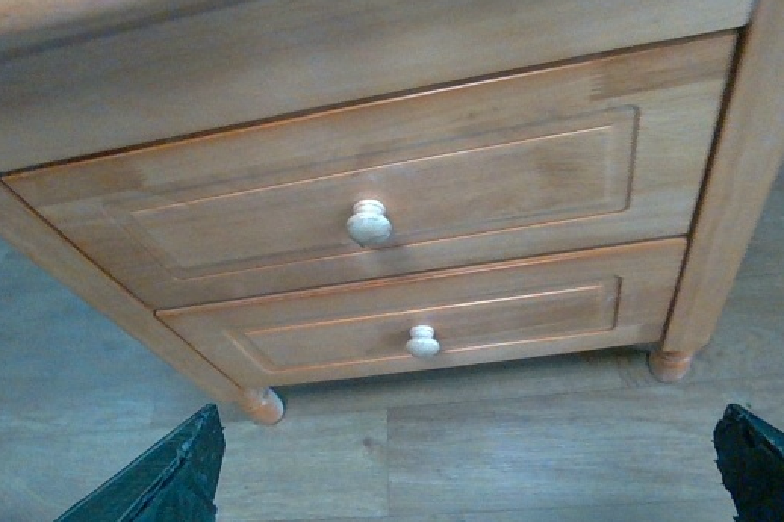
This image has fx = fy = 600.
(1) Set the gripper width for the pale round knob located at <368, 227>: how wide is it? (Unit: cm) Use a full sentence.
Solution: The pale round knob located at <368, 227> is approximately 2.3 centimetres in width.
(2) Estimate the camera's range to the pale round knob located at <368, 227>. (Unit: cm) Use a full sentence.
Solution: The camera sees the pale round knob located at <368, 227> at a depth of 32.1 centimetres.
